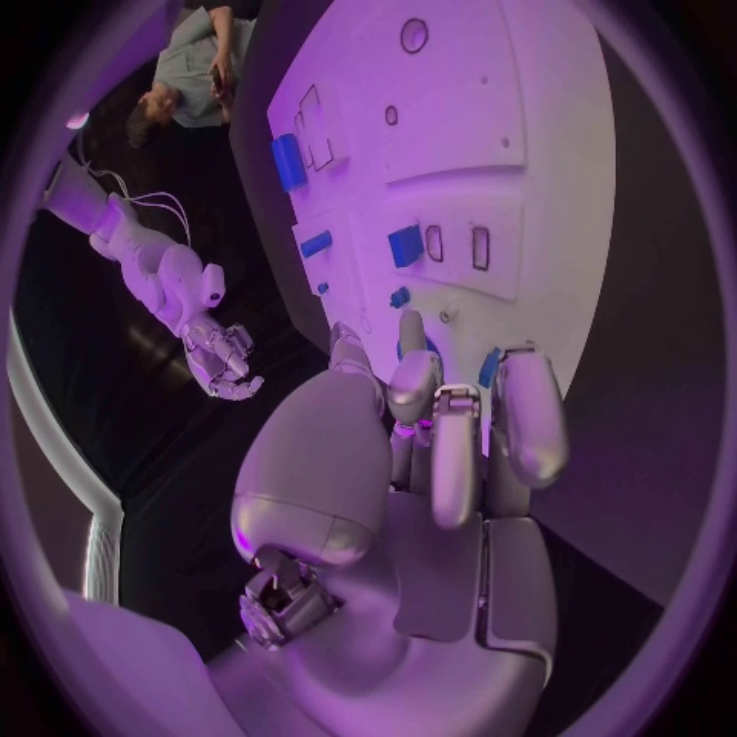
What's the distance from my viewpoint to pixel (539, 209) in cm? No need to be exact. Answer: 8 cm
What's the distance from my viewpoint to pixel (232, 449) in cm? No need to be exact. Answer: 82 cm
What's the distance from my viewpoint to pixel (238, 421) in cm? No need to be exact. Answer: 94 cm
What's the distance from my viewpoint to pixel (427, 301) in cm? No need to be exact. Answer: 19 cm
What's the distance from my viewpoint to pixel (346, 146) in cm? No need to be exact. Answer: 15 cm
